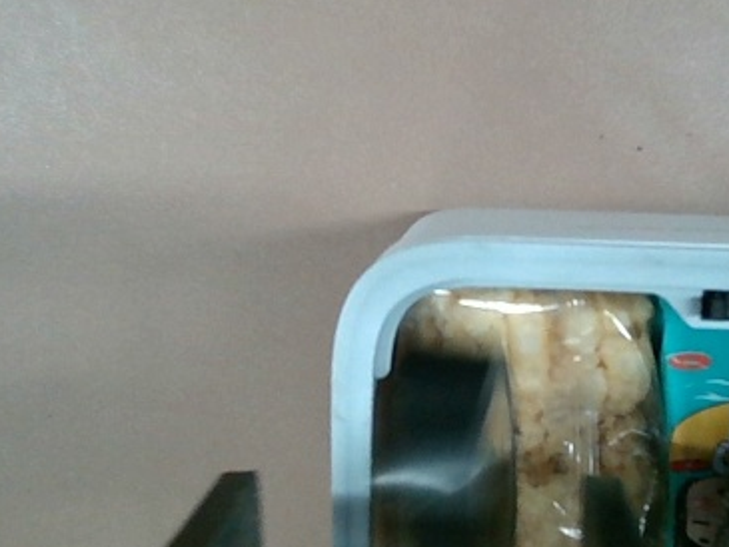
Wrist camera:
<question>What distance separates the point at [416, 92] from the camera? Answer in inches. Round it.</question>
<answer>10 inches.</answer>
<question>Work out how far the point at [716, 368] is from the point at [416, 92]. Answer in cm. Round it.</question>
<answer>13 centimetres.</answer>
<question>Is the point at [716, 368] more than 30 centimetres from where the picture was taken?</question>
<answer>No.</answer>
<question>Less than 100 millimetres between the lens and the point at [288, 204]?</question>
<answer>No.</answer>
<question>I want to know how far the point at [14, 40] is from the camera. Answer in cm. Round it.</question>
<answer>26 centimetres.</answer>
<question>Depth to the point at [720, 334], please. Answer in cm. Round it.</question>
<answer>16 centimetres.</answer>
